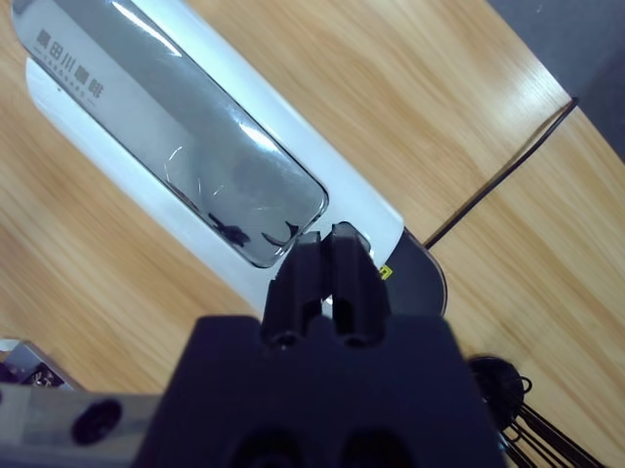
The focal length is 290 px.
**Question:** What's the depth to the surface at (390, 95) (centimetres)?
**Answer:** Somewhere near 35.1 cm.

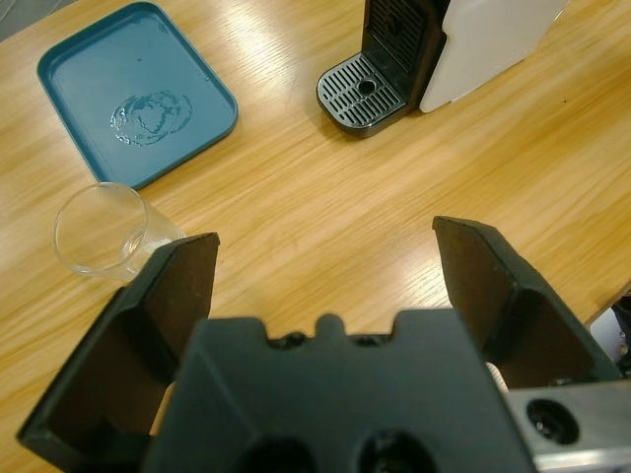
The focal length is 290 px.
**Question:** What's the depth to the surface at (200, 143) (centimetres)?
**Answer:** Somewhere near 32.6 cm.

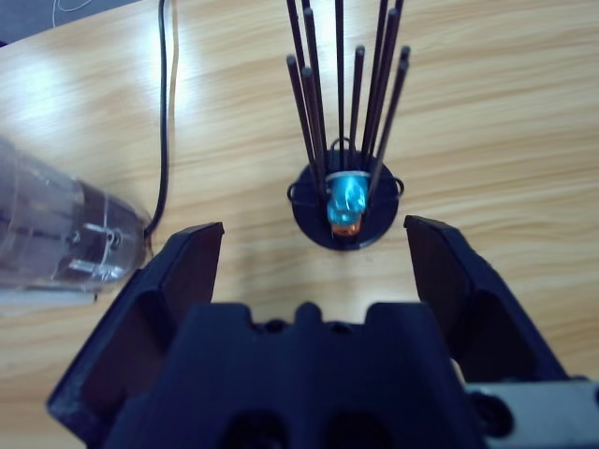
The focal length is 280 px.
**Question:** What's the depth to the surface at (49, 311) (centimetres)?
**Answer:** Somewhere near 30.5 cm.

